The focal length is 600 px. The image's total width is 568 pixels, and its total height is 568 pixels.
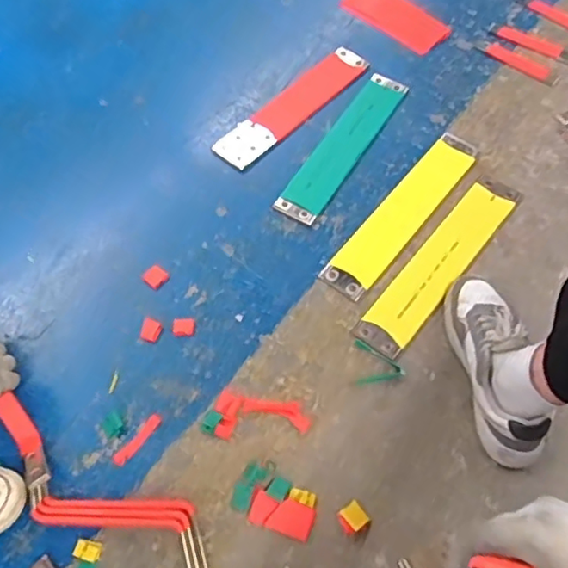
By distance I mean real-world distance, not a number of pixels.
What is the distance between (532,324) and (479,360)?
11.7 centimetres

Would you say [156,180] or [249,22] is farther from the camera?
[249,22]

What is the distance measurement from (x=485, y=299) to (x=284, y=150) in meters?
0.460

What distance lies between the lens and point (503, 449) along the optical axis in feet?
2.588

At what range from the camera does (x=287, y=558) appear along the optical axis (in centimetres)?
75.6

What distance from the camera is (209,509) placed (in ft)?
2.593

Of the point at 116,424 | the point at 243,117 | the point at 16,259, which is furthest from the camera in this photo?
the point at 243,117

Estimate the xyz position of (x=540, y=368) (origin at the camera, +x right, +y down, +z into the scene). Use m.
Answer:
(0.311, 0.103, 0.723)

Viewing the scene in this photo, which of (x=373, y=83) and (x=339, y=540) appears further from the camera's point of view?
(x=373, y=83)

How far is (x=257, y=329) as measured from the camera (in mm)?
927

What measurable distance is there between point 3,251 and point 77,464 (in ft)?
1.279

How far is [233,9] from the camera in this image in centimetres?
123.8

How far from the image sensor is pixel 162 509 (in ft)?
2.528

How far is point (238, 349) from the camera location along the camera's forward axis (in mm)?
910

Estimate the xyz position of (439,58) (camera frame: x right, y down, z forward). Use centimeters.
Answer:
(31.4, -45.7, 120.4)

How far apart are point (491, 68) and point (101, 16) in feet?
2.685

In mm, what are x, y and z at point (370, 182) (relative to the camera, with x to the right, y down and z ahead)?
(154, -181, 1059)

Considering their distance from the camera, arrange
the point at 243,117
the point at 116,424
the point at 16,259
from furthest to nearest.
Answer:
the point at 243,117, the point at 16,259, the point at 116,424

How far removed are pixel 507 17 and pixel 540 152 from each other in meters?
0.390

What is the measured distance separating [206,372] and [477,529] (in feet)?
1.818

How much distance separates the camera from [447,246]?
0.990 metres

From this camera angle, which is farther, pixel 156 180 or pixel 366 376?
pixel 156 180

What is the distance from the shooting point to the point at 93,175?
3.445ft
